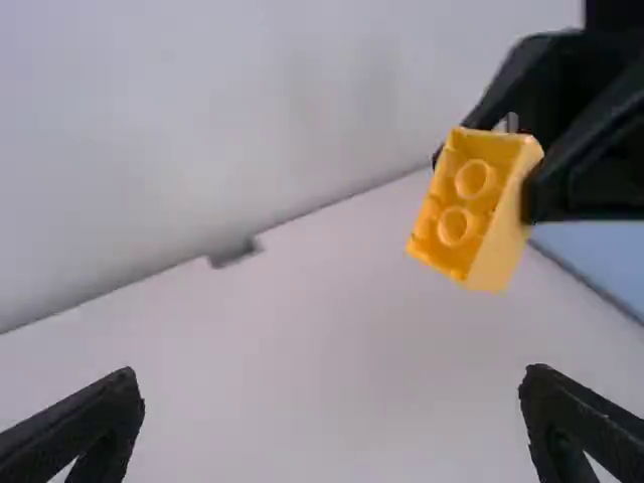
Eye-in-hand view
Give me the direct distance from the spot at pixel (231,63) to the spot at pixel (583,414). (Unit: cm) Tell me briefly.
roughly 39.7 cm
distance from camera to the spot at pixel (488,217) (cm)? Tell me briefly.
It's about 11.4 cm away.
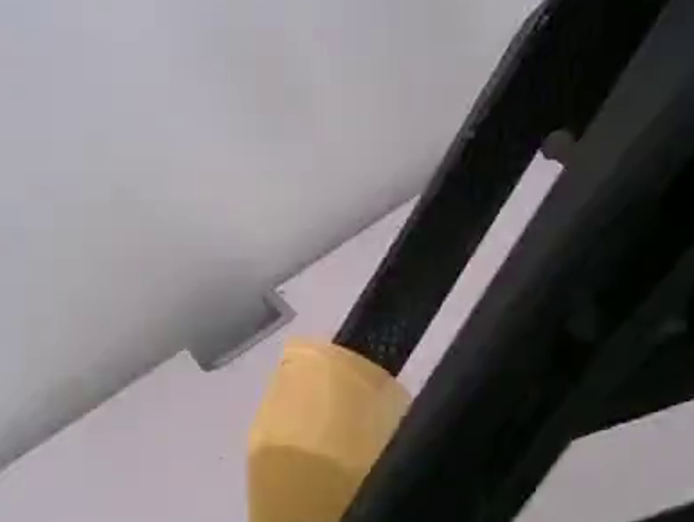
Give me the direct distance from the spot at pixel (44,76) to the spot at pixel (141,36). (Unit: cm) Tell me briefly.
roughly 5.0 cm
distance from camera to the spot at pixel (311,445) (cm)? Tell me briefly.
It's about 6.5 cm away.
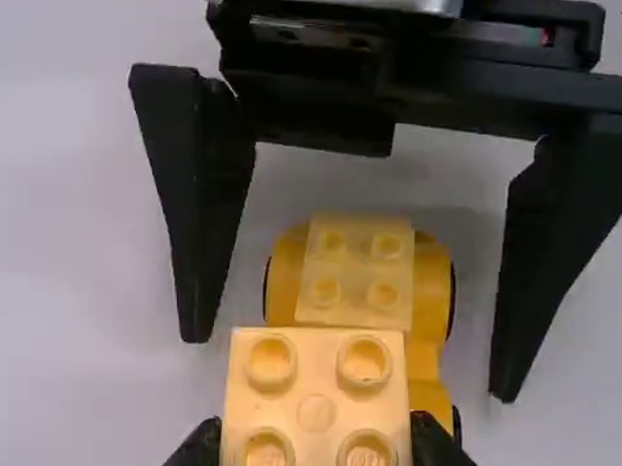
Give me the direct distance from the spot at pixel (289,255) to the spot at pixel (283,98). (Unit: cm) Tell me briefly.
roughly 4.9 cm
distance from camera to the spot at pixel (289,255) (cm)? Tell me briefly.
It's about 15.8 cm away.
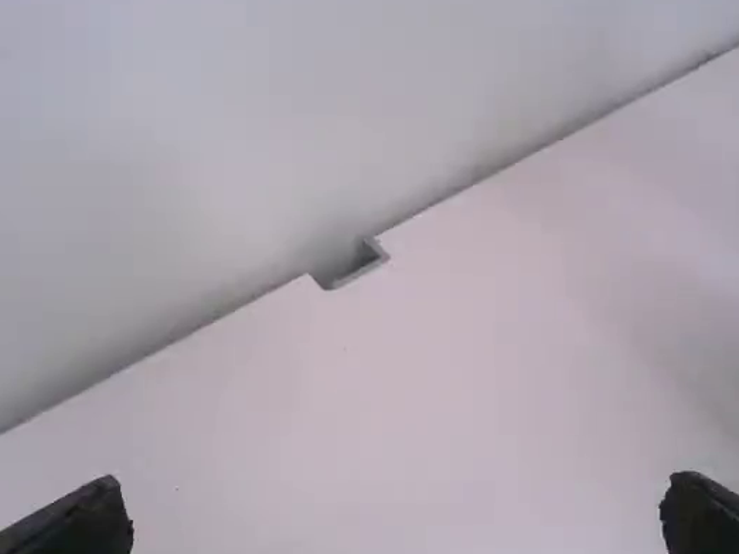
Give me the direct distance from the spot at pixel (419,536) to the spot at pixel (74,482). (Unit: cm) Tell me briefly.
roughly 22.9 cm
distance from camera to the spot at pixel (67,425) (cm)? Tell me briefly.
It's about 39.4 cm away.
